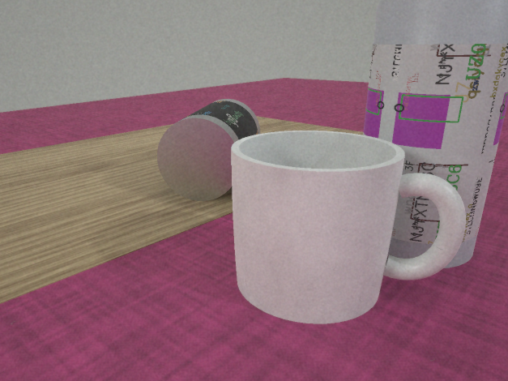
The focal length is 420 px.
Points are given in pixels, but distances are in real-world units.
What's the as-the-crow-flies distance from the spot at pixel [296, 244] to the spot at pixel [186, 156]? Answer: around 166 mm
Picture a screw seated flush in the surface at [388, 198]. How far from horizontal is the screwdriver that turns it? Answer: around 1°
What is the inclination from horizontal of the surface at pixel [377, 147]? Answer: around 90°
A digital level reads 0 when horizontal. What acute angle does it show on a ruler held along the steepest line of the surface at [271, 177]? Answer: around 90°
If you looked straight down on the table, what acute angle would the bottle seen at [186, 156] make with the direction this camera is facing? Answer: around 9°
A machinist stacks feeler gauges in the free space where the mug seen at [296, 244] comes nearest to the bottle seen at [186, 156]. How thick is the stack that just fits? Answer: around 76 mm
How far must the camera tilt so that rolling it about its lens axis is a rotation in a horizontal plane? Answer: around 71°
